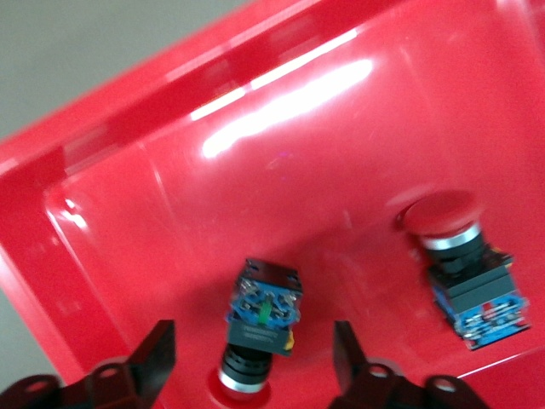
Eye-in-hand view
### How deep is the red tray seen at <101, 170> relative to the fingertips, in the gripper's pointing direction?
Around 1.2 in.

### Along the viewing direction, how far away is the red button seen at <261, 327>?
Around 6.4 in.

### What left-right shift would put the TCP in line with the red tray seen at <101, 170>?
3.5 in to the left.

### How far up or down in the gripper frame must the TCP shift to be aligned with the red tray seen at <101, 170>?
3.2 in up.

